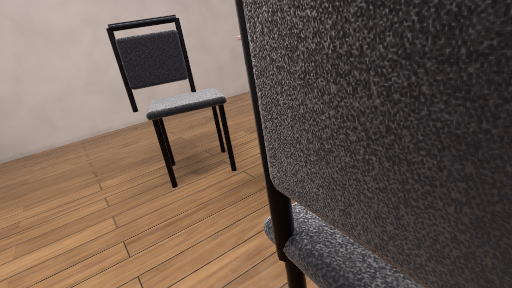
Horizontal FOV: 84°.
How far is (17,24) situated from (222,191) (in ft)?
8.91

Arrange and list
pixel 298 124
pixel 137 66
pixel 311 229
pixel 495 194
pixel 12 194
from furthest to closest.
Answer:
pixel 12 194
pixel 137 66
pixel 311 229
pixel 298 124
pixel 495 194

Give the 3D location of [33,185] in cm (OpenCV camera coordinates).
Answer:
(-168.2, 31.4, 213.6)

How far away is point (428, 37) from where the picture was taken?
15.5 centimetres

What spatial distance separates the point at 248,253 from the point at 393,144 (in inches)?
40.18

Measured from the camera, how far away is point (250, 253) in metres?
1.11

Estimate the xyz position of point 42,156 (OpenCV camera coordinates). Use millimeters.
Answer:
(-2127, 125, 2816)

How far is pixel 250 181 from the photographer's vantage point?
65.20 inches

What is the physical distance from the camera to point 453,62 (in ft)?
0.49

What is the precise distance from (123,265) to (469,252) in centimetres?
127.4

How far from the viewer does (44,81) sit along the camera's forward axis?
2.88 m

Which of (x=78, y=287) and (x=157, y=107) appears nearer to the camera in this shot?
(x=78, y=287)

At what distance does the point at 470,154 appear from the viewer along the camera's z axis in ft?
0.51

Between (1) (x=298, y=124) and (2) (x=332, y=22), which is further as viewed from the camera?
(1) (x=298, y=124)

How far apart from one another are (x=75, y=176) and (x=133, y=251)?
128.5 centimetres

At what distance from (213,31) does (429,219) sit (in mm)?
3980

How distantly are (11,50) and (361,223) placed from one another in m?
3.56

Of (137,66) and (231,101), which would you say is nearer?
(137,66)

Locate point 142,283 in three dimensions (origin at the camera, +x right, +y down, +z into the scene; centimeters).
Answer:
(-42.4, 52.1, 105.5)

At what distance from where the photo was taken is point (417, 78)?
167 millimetres

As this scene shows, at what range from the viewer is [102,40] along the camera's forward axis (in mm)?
3089

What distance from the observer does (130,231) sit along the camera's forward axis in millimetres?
1378

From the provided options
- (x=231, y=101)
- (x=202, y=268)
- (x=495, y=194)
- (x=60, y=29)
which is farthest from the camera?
(x=231, y=101)
